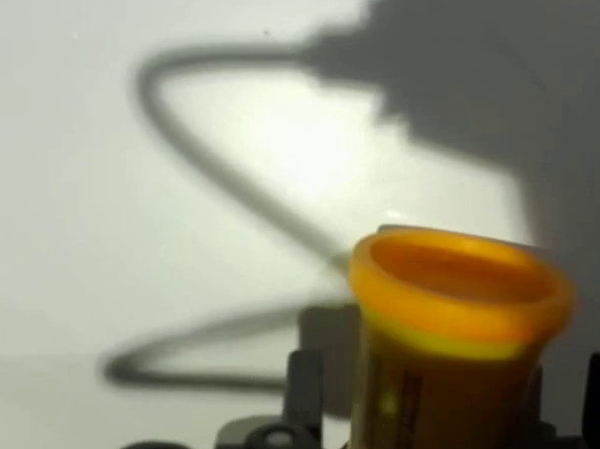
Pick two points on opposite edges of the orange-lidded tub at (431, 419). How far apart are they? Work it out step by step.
Real size ≈ 3.9 cm
Opposite edges: (359, 326), (522, 407)
Size in the image = sqrt((522 - 359)^2 + (407 - 326)^2) = 182 px
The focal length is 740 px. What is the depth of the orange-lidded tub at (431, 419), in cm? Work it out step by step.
Distance from the camera = focal length * real size / size in the image = 740 * 3.9 / 182 = 15.9 cm
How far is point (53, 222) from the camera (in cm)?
20.8
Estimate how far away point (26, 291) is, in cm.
21.4
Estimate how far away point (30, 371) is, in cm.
22.0
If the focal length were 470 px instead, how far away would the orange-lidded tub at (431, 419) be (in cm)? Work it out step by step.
Distance from the camera = focal length * real size / size in the image = 470 * 3.9 / 182 = 10.1 cm
